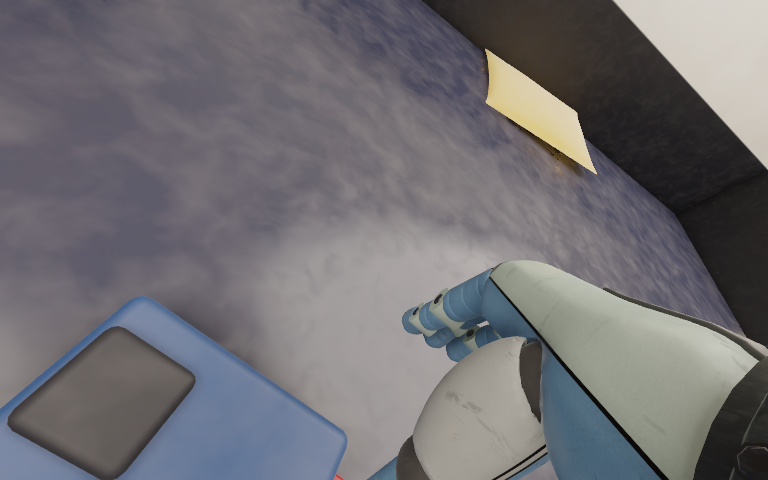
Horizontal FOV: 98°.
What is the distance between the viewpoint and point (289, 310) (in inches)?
10.59

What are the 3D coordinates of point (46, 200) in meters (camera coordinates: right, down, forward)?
(-0.220, -0.026, 0.218)

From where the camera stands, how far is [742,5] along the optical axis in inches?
57.53

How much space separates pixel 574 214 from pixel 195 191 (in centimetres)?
71.2

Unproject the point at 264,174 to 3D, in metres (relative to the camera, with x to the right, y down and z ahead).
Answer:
(-0.116, -0.063, 0.324)

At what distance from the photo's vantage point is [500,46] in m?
0.946

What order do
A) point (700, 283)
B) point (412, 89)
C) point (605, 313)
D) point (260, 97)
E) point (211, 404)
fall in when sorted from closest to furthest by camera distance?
point (605, 313)
point (211, 404)
point (260, 97)
point (412, 89)
point (700, 283)

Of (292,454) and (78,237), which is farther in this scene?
(78,237)

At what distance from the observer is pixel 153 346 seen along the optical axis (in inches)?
6.61

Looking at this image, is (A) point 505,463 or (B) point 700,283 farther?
(B) point 700,283

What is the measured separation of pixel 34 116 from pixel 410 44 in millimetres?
633

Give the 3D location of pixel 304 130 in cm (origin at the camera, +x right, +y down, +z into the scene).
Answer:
(-9.2, -12.6, 38.6)

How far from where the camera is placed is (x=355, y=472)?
236 millimetres

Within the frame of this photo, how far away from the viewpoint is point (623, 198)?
0.992m

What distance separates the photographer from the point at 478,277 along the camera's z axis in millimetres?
126

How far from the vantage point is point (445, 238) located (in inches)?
16.84

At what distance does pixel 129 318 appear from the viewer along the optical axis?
167 mm

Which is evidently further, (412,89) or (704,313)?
(704,313)

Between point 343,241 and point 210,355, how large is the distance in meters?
0.174

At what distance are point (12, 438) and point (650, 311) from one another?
0.705 feet

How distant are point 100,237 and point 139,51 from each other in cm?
20.4

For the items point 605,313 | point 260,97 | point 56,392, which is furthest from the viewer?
point 260,97

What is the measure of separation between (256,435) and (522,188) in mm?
600
